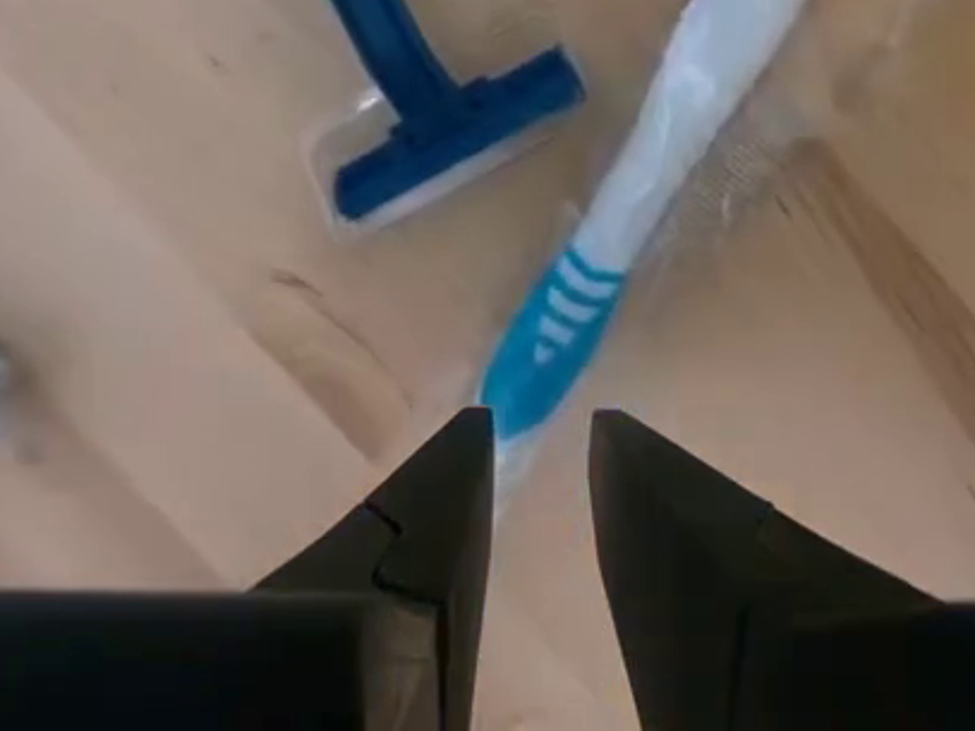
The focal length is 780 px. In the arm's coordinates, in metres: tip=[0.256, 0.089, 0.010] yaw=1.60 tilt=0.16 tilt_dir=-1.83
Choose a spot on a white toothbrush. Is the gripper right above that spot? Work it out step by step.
White toothbrush: at (664, 133)
Spot straight below the gripper: (561, 402)
Offset right in the picture ≈ 0.012 m
Offset up in the picture ≈ 0.041 m
Picture right, in the arm's axes = (cos(yaw), sin(yaw)) = (cos(1.60), sin(1.60)) = (-0.029, 1.000)
Picture up, in the arm's axes = (-sin(yaw), cos(yaw)) = (-1.000, -0.029)
Move = offset right × picture right + offset up × picture up = 0.012 × (-0.029, 1.000) + 0.041 × (-1.000, -0.029) = (-0.041, 0.011) m
Target = tip + move = (0.256, 0.089) + (-0.041, 0.011) = (0.215, 0.100) m
Distance to move = √((-0.041)² + 0.011²) = 0.042 m
Lined up (within 0.02 m)? 0.042 ≥ 0.02, so no
